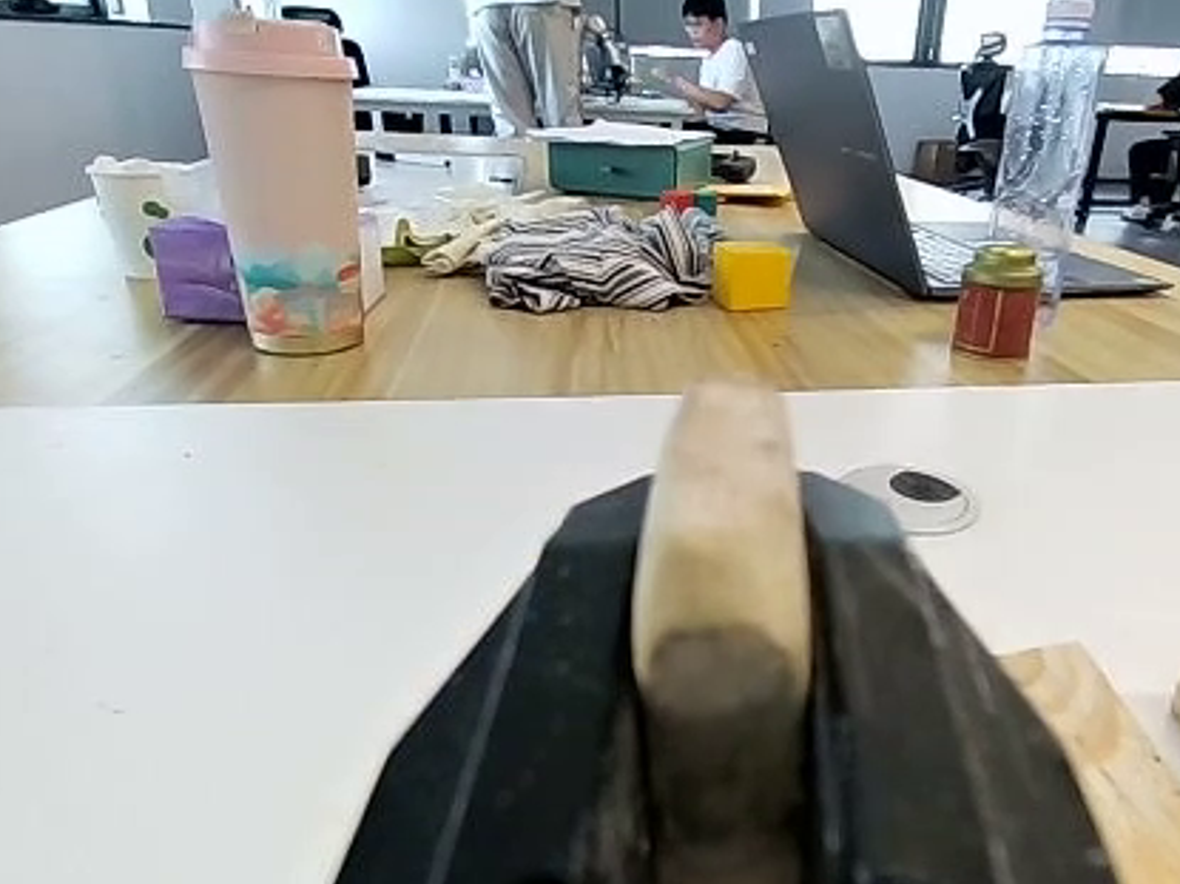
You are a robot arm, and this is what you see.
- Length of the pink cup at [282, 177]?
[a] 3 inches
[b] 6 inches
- [b]
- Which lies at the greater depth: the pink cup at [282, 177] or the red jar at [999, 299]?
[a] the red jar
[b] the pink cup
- [a]
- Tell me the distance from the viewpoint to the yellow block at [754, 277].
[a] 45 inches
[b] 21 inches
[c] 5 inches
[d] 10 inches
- [b]
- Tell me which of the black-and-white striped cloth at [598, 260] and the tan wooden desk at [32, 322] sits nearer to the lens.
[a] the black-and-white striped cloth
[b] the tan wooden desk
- [b]
